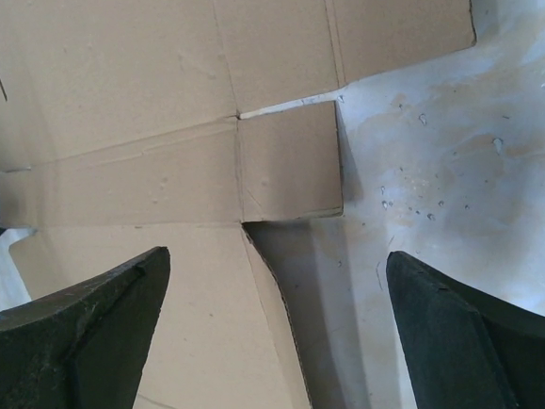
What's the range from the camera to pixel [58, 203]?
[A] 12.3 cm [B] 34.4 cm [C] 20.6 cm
[B]
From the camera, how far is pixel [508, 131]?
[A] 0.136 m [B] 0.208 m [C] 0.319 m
[A]
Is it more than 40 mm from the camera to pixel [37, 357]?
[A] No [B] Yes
[B]
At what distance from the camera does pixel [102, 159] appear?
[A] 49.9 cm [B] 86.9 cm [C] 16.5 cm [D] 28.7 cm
[D]
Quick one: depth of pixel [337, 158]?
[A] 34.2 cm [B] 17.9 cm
[B]
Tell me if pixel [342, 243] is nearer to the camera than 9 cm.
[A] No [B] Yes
[A]
